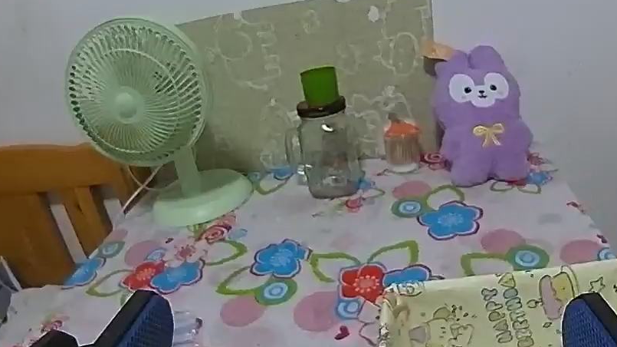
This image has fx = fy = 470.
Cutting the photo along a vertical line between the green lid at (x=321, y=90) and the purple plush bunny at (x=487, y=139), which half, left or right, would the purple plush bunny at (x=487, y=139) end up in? right
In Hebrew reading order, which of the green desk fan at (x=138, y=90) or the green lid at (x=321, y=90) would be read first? the green lid
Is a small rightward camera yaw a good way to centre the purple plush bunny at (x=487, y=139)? yes
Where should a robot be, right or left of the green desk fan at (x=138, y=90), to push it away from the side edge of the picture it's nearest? left
